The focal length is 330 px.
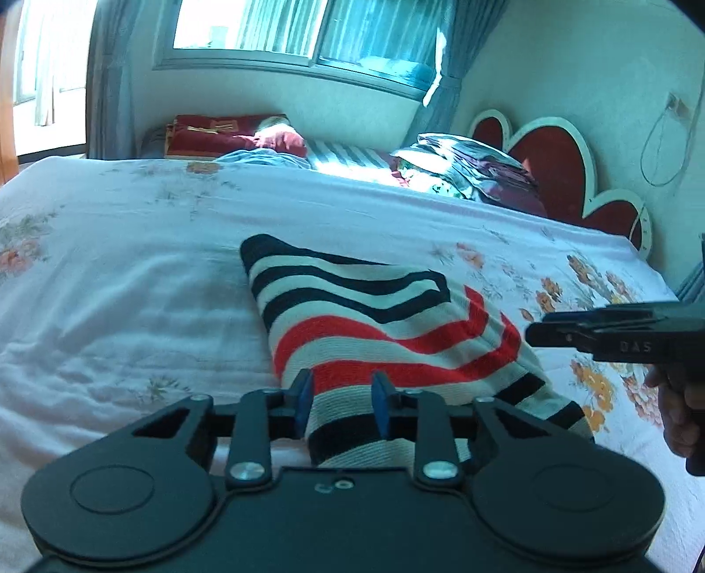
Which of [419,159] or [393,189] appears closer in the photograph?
[393,189]

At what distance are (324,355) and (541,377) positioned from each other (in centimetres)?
18.9

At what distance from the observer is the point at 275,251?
287 millimetres

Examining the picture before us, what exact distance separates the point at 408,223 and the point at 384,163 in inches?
53.34

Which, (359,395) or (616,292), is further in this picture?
(616,292)

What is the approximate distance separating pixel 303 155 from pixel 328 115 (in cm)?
57.1

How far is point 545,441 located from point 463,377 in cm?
16.8

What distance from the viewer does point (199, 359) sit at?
22.5 centimetres

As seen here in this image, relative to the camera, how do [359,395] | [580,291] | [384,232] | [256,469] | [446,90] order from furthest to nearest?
[446,90] → [580,291] → [384,232] → [359,395] → [256,469]

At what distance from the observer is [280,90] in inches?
60.32

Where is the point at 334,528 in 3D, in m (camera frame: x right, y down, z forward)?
(-0.002, 0.039, 0.046)

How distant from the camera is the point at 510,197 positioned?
3.755 ft

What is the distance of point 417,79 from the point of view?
1.784 m

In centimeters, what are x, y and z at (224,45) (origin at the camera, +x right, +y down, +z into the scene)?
(-69.7, -146.6, 138.1)

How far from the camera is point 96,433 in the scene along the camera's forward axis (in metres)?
0.152

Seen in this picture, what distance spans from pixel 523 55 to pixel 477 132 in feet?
2.254

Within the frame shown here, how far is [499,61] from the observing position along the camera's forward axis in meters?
1.602

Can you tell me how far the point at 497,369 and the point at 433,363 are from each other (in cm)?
5.9

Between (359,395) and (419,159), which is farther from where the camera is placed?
(419,159)

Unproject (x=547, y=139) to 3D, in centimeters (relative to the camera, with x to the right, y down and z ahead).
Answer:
(111.1, -87.8, 140.5)

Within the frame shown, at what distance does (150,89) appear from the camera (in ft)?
4.110

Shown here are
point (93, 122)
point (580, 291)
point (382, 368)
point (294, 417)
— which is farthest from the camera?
point (93, 122)

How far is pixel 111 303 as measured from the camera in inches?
8.92
